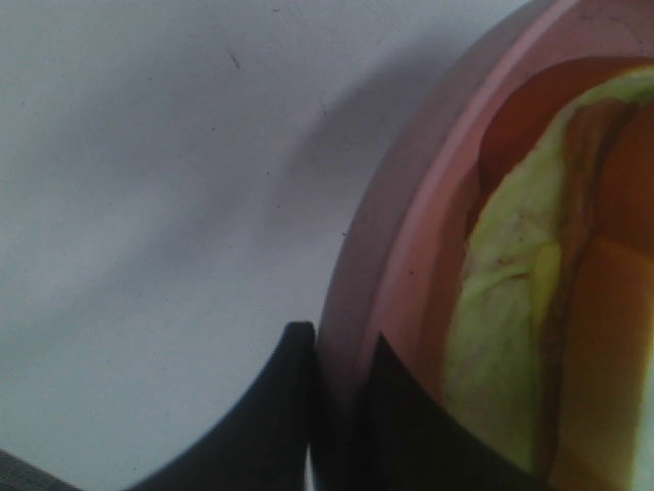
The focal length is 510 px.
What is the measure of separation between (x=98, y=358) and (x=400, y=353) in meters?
0.134

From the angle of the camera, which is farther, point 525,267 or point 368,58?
point 368,58

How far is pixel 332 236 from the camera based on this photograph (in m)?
0.245

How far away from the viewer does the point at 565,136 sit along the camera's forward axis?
0.382ft

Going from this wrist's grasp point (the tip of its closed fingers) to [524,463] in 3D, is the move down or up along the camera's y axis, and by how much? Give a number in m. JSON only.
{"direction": "down", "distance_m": 0.030}

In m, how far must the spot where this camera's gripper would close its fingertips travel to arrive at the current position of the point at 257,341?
0.125

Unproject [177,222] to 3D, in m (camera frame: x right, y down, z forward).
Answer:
(-0.060, -0.002, 0.206)

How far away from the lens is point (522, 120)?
118 mm

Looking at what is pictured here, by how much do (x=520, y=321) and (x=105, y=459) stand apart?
0.184 meters

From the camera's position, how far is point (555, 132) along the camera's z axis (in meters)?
0.116

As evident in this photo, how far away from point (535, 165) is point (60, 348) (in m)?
0.179

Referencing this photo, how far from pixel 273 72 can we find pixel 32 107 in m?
0.088

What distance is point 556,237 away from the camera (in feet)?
0.394

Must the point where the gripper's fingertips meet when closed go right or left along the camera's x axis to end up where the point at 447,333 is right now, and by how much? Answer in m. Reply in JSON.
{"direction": "right", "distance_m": 0.029}

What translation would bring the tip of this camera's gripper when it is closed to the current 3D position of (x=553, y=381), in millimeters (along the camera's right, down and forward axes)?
(54, 6, 4)

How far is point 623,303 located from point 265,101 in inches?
5.93

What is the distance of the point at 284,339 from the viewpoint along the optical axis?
0.106 m

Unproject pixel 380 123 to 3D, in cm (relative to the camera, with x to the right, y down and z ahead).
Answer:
(2.5, -4.9, 24.2)

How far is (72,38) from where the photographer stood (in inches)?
6.80

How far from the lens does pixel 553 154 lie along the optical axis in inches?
4.59

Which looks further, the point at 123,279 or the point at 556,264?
the point at 123,279

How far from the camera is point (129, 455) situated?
222 mm

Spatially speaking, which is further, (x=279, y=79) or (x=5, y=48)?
(x=279, y=79)

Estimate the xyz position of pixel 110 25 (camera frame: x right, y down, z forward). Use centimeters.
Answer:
(-7.4, -6.9, 17.7)

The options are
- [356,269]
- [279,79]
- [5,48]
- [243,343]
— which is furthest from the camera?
[243,343]

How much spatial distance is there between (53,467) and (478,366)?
7.04 inches

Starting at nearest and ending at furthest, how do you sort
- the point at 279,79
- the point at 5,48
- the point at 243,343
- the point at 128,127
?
the point at 5,48 < the point at 128,127 < the point at 279,79 < the point at 243,343
